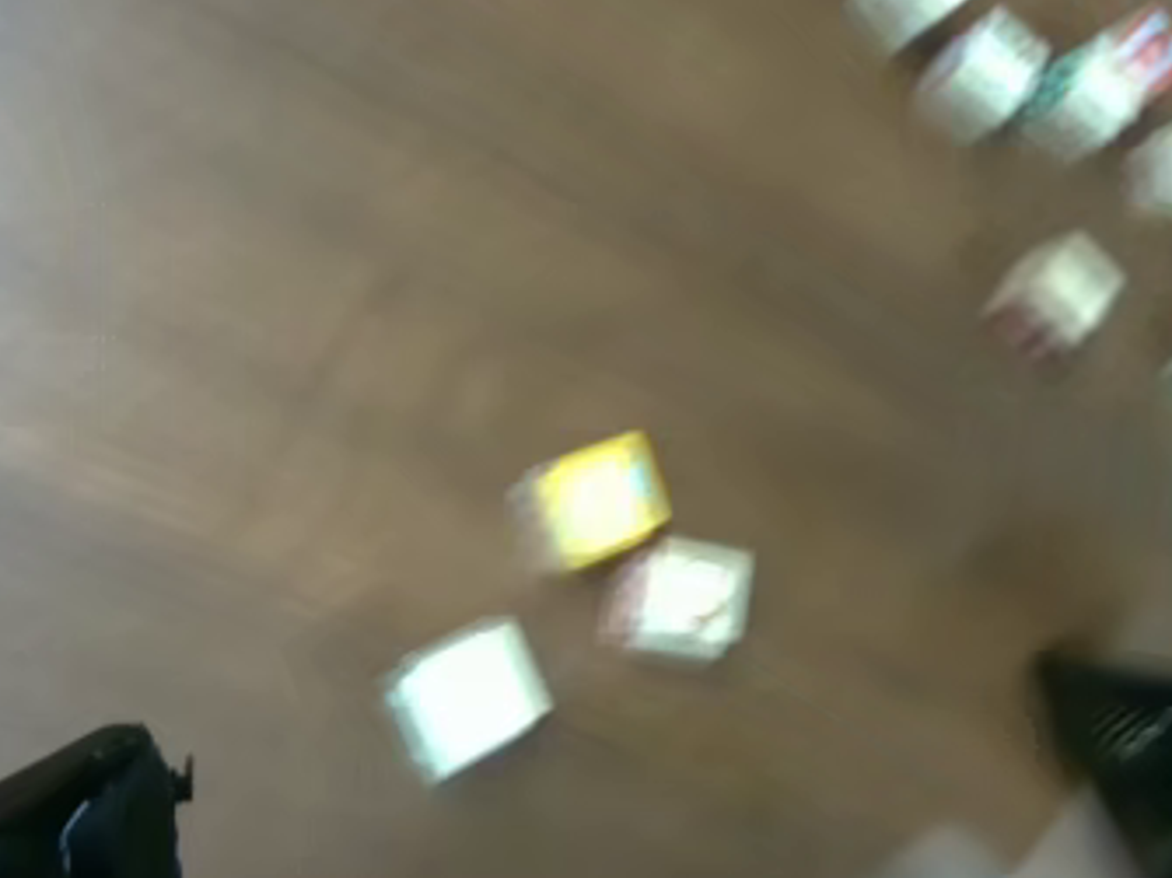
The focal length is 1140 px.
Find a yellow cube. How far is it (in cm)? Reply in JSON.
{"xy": [592, 494], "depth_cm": 33.9}
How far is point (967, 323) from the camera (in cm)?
45.0
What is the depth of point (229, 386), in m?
0.327
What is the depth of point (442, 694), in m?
0.309
